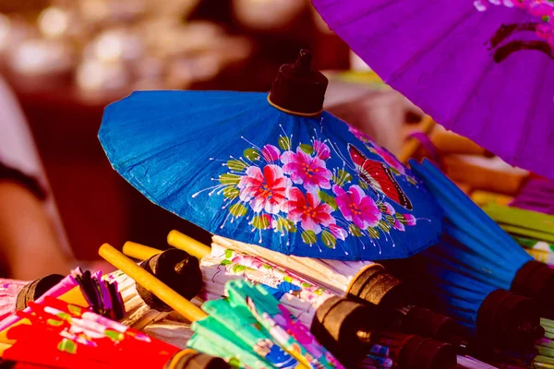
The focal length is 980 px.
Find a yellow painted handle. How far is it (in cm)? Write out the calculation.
Location: (151, 283)
Edges: (100, 247), (201, 318)
Span in pixels = sqrt((201 - 100)**2 + (318 - 247)**2) = 123 px
Physical span ~ 11.8 cm
Depth = focal length * physical span / span in pixels = 980 * 11.8 / 123 = 94.0 cm
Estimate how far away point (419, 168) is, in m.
1.21
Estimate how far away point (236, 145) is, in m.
1.02
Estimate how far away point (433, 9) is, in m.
1.15
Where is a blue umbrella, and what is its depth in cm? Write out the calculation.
Location: (270, 171)
Edges: (104, 118), (439, 220)
Span in pixels = sqrt((439 - 104)**2 + (220 - 118)**2) = 350 px
Physical span ~ 36.6 cm
Depth = focal length * physical span / span in pixels = 980 * 36.6 / 350 = 102.5 cm
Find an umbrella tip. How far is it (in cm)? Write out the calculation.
Location: (299, 88)
Edges: (295, 113), (306, 49)
Span in pixels = sqrt((306 - 295)**2 + (113 - 49)**2) = 65 px
Physical span ~ 7.1 cm
Depth = focal length * physical span / span in pixels = 980 * 7.1 / 65 = 107.0 cm
